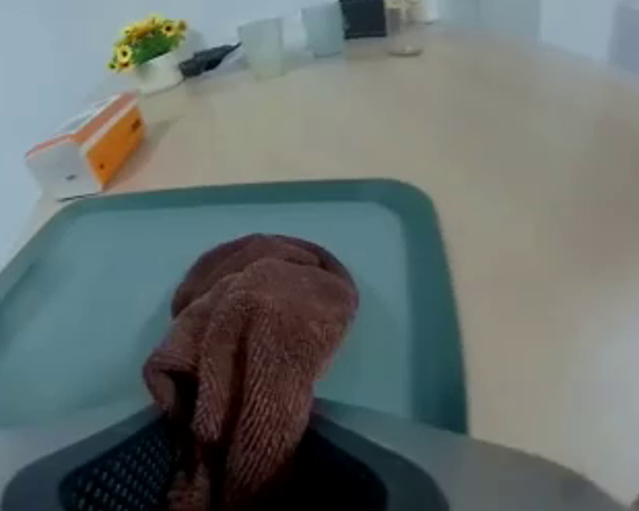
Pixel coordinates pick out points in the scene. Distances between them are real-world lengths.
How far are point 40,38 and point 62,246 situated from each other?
797mm

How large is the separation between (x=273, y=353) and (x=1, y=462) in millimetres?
72

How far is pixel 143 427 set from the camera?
0.070 metres

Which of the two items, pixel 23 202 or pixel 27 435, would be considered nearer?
pixel 27 435

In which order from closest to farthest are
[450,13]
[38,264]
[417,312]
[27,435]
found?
[27,435] → [417,312] → [38,264] → [450,13]

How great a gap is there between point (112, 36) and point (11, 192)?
0.645m

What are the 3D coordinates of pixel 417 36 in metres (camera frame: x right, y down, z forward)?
(0.249, -0.492, 0.637)

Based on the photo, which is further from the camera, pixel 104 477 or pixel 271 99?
pixel 271 99

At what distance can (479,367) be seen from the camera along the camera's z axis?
0.140 metres

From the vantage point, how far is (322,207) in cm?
23.0

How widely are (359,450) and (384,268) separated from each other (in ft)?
0.399

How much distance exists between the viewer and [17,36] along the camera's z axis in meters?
0.460

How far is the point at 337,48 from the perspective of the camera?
0.559 metres

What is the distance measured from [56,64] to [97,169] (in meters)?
0.689

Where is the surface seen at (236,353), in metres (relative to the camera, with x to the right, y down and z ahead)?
(-0.022, 0.027, 0.082)

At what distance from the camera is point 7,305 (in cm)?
17.7

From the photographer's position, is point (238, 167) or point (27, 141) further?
point (27, 141)

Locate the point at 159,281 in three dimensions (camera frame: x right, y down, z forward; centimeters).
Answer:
(-10.8, 1.9, 19.3)

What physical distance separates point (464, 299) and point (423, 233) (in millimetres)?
49

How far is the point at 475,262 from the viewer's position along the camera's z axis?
0.602 feet

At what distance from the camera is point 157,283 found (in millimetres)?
191

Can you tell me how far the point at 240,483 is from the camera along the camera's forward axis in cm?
7.8

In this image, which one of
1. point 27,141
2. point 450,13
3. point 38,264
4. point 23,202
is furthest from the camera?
point 450,13
